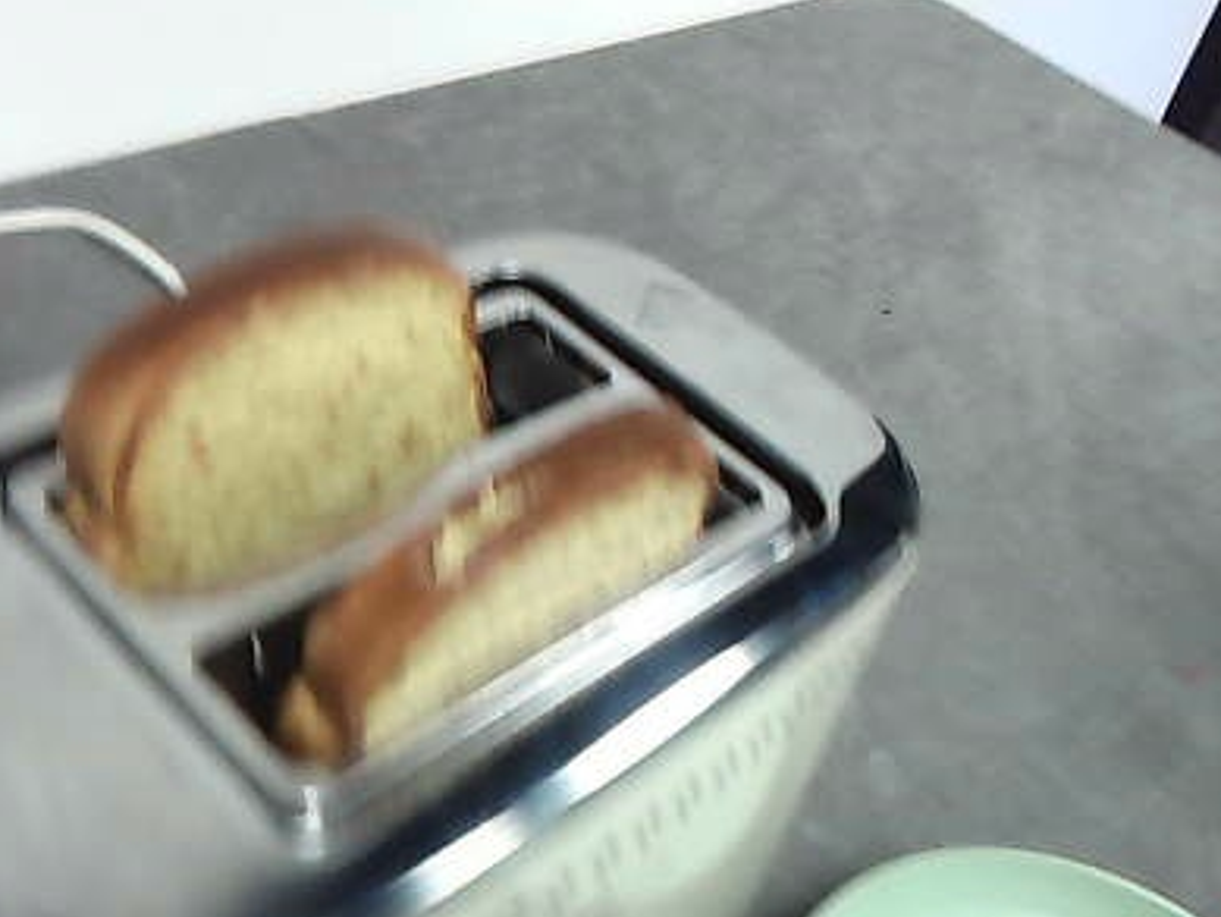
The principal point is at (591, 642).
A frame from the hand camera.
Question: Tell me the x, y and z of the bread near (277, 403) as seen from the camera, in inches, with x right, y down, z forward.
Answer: (-2.7, -2.0, 12.1)

